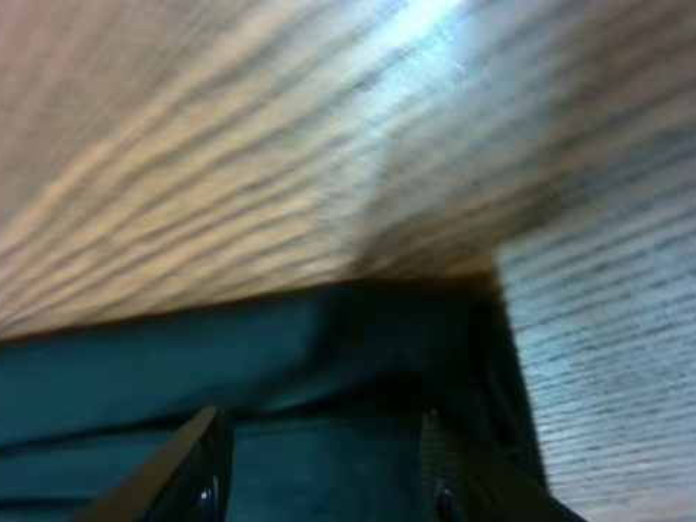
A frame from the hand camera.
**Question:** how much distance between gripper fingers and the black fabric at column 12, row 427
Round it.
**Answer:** 21 cm.

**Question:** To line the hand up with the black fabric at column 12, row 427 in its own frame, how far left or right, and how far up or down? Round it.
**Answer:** Left: 15 cm, then down: 10 cm.

